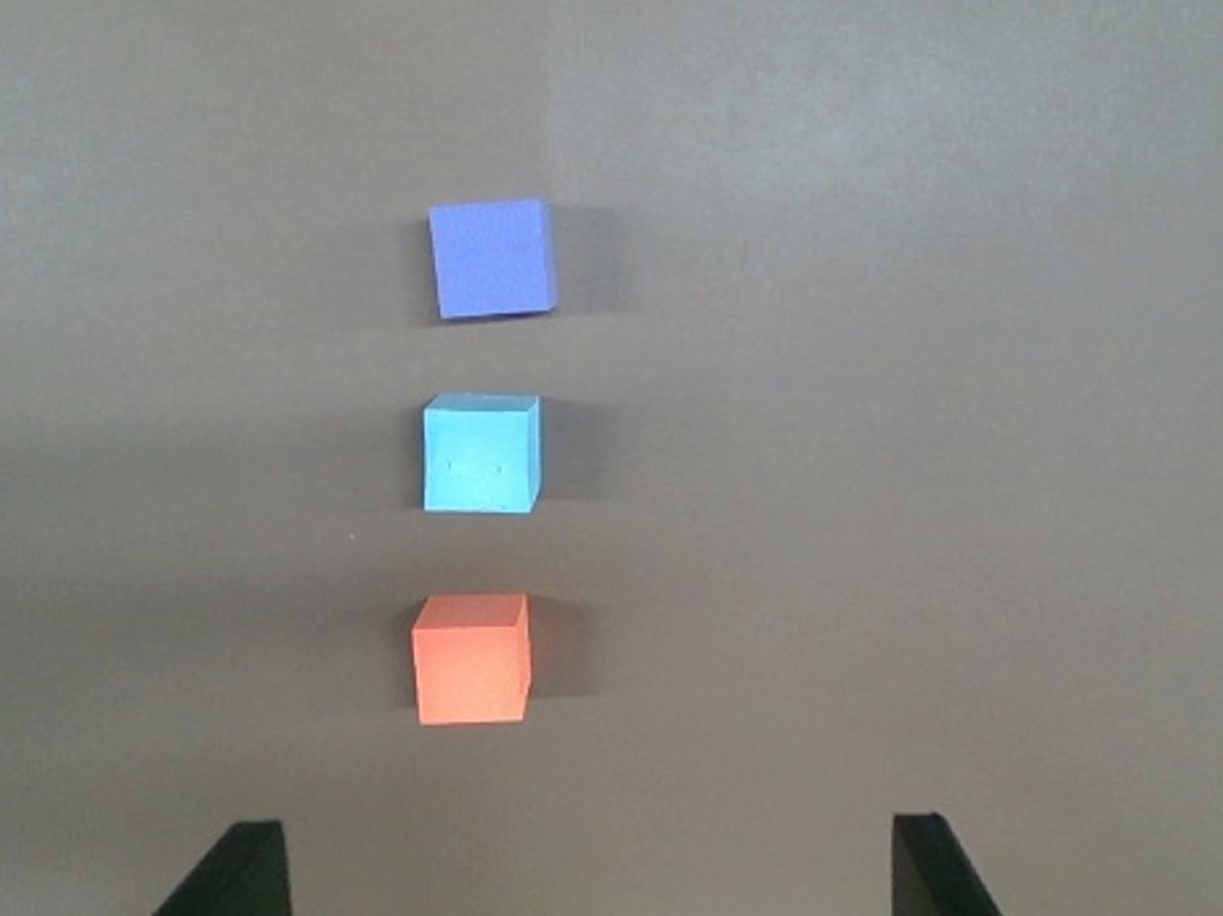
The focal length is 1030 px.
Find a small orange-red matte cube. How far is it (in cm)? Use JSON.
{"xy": [468, 635], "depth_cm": 59.9}
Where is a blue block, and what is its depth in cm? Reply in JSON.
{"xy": [478, 436], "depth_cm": 57.4}
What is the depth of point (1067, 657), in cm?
66.4
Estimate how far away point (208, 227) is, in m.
0.602
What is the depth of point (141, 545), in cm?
64.4
